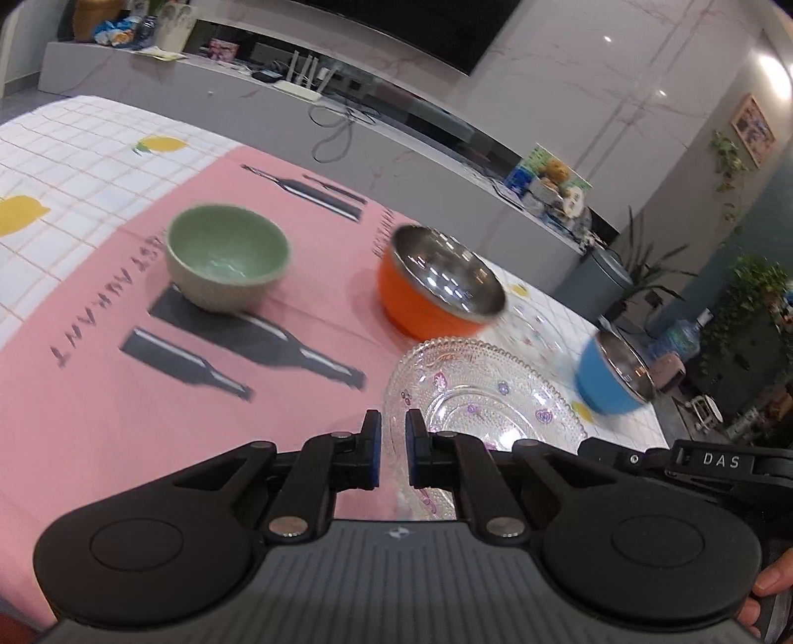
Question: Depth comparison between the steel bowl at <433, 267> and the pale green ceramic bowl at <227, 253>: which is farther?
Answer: The steel bowl is further.

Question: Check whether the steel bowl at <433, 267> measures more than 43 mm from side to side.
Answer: Yes.

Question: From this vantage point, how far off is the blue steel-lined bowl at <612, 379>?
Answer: It's about 394 mm away.

